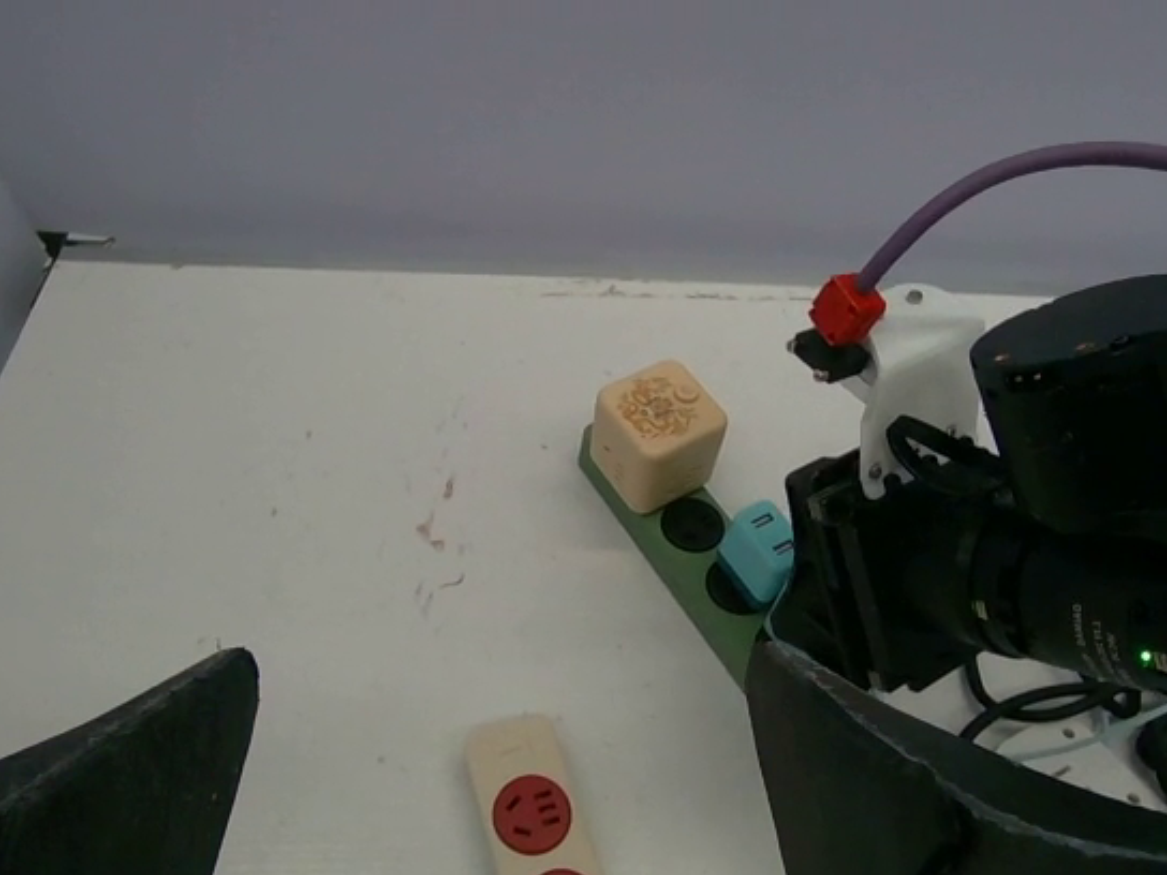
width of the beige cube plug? 7.6 centimetres
